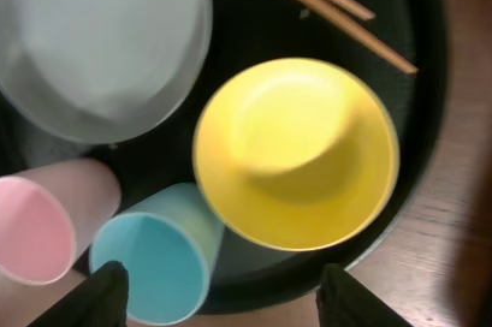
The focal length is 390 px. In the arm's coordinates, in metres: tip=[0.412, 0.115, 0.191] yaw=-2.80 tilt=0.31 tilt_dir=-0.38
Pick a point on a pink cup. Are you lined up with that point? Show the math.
Pink cup: at (43, 213)
Where the gripper would land: (285, 130)
Error right in the picture ≈ -0.172 m
Error up in the picture ≈ -0.063 m
Picture right, in the arm's axes = (cos(yaw), sin(yaw)) = (cos(-2.80), sin(-2.80)) = (-0.942, -0.335)
Picture up, in the arm's axes = (-sin(yaw), cos(yaw)) = (0.335, -0.942)
Move = error right × picture right + error up × picture up = -0.172 × (-0.942, -0.335) + (-0.063) × (0.335, -0.942) = (0.141, 0.117) m
Target = tip + move = (0.412, 0.115) + (0.141, 0.117) = (0.553, 0.232) m
Length of the move = √(0.141² + 0.117²) = 0.183 m
Lined up (within 0.02 m)? 0.183 ≥ 0.02, so no
